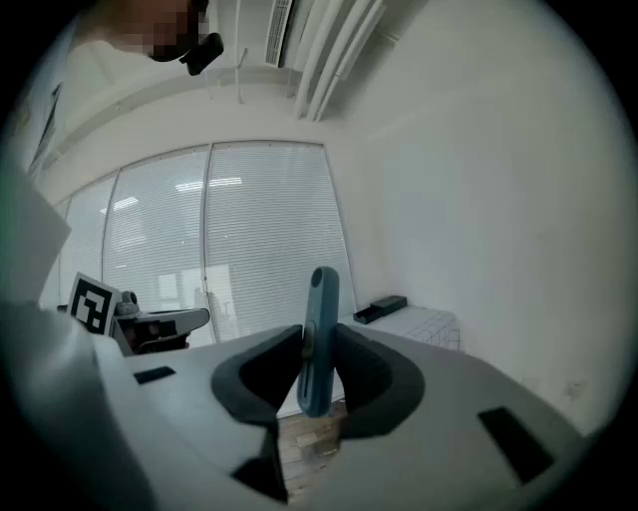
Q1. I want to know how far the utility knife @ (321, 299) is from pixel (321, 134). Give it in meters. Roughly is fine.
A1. 1.71 m

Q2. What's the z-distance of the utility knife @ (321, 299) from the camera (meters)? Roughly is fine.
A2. 0.11 m

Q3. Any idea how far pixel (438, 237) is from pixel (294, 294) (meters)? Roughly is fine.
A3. 0.97 m

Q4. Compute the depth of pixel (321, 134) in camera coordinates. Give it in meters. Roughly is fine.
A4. 1.29 m

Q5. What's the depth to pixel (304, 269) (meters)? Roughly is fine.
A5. 1.07 m

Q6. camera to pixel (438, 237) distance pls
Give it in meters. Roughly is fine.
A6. 0.72 m

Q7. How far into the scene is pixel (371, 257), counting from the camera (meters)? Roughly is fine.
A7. 1.22 m

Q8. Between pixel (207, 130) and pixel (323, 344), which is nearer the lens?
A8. pixel (323, 344)

